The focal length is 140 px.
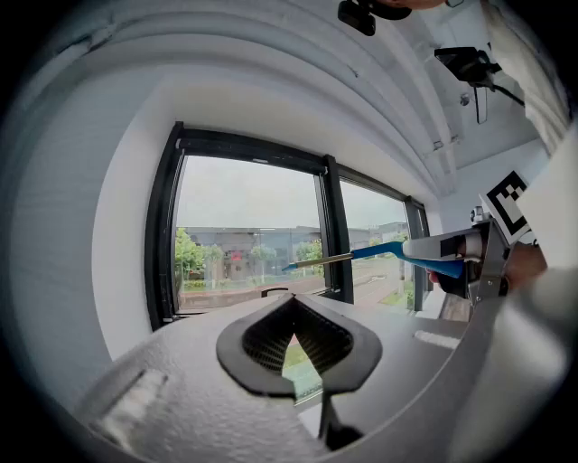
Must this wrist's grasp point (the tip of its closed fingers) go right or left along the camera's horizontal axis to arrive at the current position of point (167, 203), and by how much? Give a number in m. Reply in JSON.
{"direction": "left", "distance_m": 0.494}

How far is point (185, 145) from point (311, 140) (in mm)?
656

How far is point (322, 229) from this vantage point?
0.81m

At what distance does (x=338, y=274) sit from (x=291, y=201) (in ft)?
1.67

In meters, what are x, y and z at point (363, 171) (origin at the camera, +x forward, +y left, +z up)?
(1.049, -0.633, 0.489)

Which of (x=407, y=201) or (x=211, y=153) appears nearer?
(x=211, y=153)

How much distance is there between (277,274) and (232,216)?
0.38 meters

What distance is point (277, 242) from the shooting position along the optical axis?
731 millimetres

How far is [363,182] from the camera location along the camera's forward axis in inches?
42.77

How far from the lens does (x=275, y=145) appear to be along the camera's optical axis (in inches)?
28.21

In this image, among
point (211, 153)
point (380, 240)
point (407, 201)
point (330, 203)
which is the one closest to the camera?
point (211, 153)

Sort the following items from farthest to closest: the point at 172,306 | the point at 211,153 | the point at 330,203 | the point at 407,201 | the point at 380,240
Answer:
the point at 407,201 → the point at 380,240 → the point at 330,203 → the point at 211,153 → the point at 172,306

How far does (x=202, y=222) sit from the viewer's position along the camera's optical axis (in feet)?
1.89

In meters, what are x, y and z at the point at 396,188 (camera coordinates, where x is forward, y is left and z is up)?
(1.374, -1.293, 0.477)

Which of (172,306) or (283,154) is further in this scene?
(283,154)

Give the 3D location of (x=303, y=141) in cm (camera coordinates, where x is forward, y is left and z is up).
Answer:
(72.3, -8.0, 50.8)

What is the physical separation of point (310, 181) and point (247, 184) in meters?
0.42

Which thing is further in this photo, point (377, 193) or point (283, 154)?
point (377, 193)

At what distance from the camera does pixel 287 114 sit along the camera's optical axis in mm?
532

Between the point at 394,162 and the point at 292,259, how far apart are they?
108.9 cm

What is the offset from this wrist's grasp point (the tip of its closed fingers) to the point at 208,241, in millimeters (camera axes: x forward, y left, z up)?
(466, 390, -12)

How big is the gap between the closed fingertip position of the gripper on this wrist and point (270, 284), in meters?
0.62

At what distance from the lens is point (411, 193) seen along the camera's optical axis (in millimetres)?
1491

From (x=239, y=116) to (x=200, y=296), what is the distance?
0.85 m

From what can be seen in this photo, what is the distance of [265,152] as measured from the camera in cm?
64.1

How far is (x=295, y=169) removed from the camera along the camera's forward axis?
2.476ft

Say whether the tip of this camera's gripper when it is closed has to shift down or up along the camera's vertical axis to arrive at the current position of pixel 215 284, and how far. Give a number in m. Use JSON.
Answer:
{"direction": "down", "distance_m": 0.208}
